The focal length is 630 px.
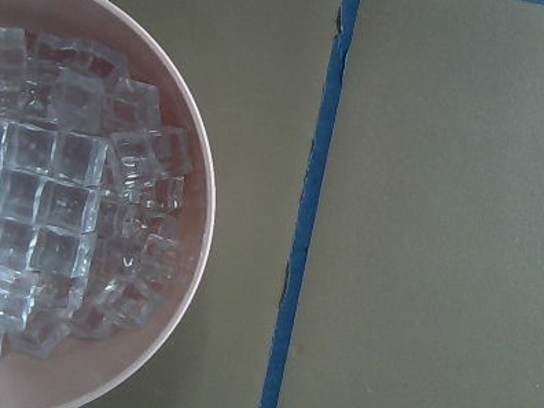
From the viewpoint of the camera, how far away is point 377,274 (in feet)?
1.217

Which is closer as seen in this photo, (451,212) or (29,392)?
(29,392)

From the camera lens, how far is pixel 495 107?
36.5cm

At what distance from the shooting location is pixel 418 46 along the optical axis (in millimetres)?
364

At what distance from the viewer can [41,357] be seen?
33.1 cm

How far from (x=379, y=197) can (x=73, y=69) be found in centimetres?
18.2

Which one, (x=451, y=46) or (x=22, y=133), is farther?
(x=451, y=46)

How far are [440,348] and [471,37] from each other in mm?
181

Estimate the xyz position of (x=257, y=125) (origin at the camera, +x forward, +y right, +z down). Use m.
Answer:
(0.368, -0.008, -0.046)

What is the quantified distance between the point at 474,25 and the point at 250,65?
131 mm

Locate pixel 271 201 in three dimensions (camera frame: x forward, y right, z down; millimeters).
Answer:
(370, 0, -2)

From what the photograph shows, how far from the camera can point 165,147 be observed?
0.311m

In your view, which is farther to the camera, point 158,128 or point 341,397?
point 341,397

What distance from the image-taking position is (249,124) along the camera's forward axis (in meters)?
0.368

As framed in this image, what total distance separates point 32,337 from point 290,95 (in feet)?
0.630

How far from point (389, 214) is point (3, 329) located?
8.57 inches

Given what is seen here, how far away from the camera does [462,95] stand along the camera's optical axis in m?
0.365

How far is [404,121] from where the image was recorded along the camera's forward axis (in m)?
0.366

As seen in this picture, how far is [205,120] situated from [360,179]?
0.317ft

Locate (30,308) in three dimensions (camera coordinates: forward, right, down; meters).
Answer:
(0.328, -0.124, 0.054)

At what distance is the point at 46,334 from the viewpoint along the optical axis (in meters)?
0.331
